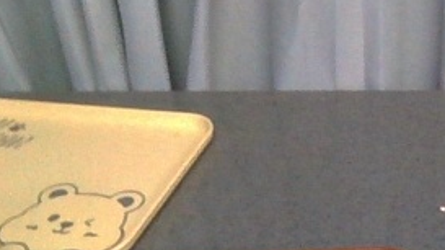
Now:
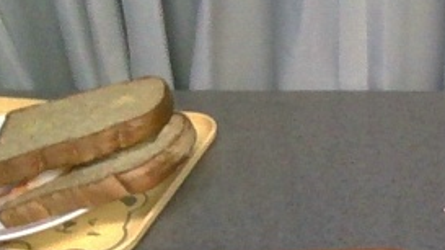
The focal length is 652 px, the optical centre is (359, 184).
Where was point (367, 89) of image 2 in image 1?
[364, 88]
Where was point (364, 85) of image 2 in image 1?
[361, 85]
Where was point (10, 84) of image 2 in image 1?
[8, 86]
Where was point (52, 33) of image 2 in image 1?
[50, 35]
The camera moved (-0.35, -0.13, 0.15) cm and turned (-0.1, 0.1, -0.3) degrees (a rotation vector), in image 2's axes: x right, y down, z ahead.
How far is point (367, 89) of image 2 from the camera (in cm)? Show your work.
Match in image 1: (364, 88)
Lens distortion: small
With the camera's turn undone = (364, 88) rotated by (0.1, -0.1, 0.3) degrees = (363, 87)
Shift in x = 363 − 367 = -4 px, too small to triangulate
Depth ≈ 71.5 cm
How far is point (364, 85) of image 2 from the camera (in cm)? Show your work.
Match in image 1: (361, 85)
Lens distortion: small
With the camera's turn undone = (361, 85) rotated by (0.1, -0.1, 0.3) degrees = (360, 84)
Shift in x = 360 − 364 = -4 px, too small to triangulate
Depth ≈ 71.0 cm
